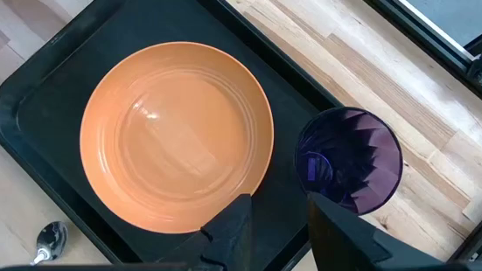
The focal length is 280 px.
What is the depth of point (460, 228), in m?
0.380
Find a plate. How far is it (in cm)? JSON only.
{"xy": [177, 137], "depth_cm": 39.3}
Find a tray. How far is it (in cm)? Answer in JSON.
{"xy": [121, 24], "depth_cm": 41.8}
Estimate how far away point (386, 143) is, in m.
0.243
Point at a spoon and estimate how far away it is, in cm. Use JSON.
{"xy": [51, 239], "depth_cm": 36.7}
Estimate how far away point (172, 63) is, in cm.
39.9
